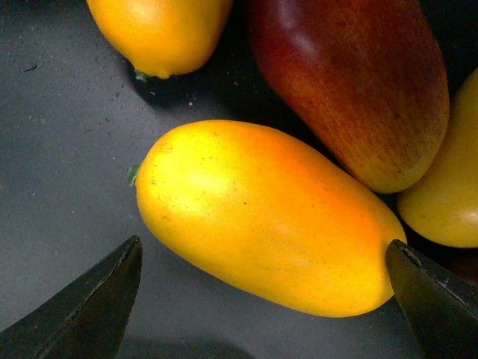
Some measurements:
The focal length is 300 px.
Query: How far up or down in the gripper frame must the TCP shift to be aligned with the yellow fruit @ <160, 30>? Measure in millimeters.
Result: 65 mm up
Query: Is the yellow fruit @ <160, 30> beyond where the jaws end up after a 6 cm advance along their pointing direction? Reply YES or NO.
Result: NO
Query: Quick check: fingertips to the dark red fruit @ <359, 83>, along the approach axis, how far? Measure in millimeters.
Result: 21 mm
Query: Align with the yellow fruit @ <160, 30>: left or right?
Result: Left
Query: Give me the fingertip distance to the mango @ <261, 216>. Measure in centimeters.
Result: 1.6 cm
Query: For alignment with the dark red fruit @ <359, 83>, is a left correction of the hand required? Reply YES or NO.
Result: NO
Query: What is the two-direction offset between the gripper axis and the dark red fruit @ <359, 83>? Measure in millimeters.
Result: 30 mm to the right; 50 mm up
